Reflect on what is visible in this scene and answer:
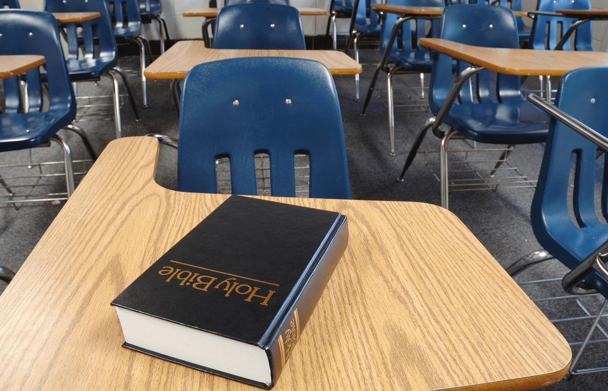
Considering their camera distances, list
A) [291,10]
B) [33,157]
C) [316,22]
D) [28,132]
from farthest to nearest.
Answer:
[316,22] → [33,157] → [291,10] → [28,132]

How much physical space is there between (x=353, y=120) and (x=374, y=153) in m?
0.63

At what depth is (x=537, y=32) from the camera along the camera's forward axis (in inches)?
117

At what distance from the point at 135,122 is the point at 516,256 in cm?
282

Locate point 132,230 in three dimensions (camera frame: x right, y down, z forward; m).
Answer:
(-0.25, 0.05, 0.57)

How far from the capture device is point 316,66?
0.95m

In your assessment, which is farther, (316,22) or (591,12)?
(316,22)

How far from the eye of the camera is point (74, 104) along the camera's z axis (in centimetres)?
190

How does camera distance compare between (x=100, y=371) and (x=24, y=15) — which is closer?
(x=100, y=371)

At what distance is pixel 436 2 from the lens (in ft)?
9.94

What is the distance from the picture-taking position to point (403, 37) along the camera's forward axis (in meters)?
2.84

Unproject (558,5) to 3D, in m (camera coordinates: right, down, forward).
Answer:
(2.08, -1.55, 3.17)

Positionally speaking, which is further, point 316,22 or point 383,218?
point 316,22

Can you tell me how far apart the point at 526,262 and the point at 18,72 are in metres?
1.81

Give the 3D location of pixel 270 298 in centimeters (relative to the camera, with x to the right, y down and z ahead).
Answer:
(-3, 10, 36)

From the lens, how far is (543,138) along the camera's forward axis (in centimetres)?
163

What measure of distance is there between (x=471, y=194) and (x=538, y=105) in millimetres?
1263

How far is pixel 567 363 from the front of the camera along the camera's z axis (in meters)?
0.38

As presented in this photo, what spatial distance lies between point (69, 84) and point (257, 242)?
1.90 meters

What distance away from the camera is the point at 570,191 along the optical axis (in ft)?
7.14

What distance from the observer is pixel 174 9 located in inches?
207

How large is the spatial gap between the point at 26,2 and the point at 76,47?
11.2 ft

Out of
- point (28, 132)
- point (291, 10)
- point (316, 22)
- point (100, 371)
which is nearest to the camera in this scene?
point (100, 371)
